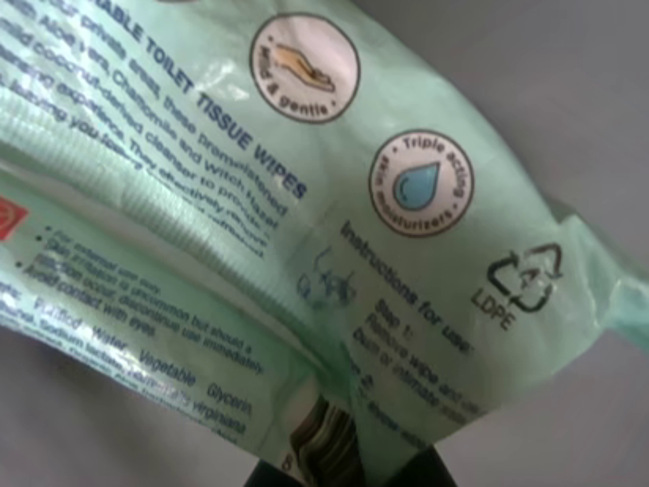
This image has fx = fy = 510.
1. distance camera point x=197, y=275
Reply in plain English.
It's about 99 millimeters away.
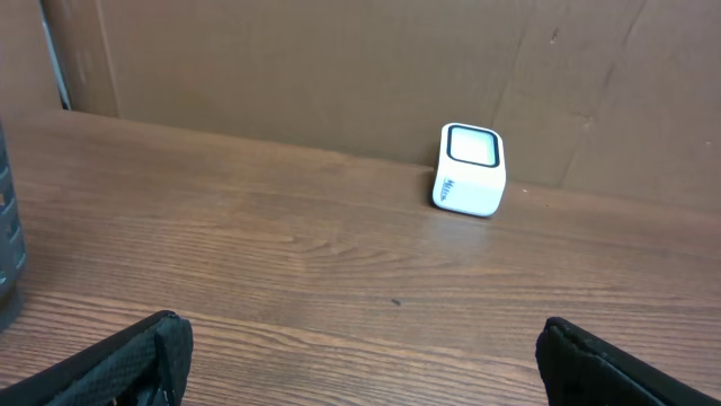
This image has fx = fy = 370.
2. distance camera point x=355, y=149
Reply in plain English.
It's about 632 millimeters away.
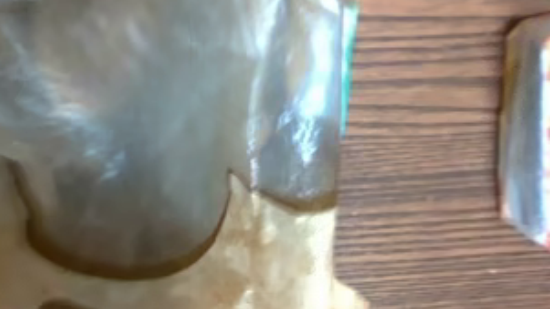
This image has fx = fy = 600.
3. distance camera point x=22, y=59
Reply in plain English.
It's about 136 millimeters away.
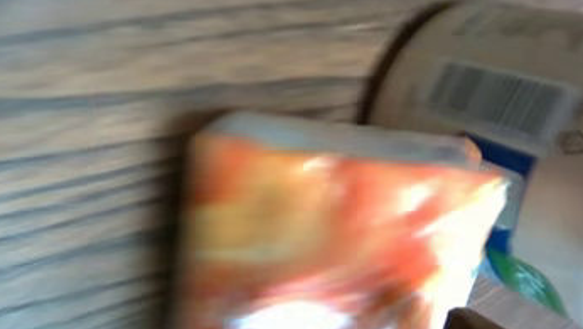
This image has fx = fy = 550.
4. distance camera point x=541, y=93
Reply in plain English.
It's about 118 millimeters away.
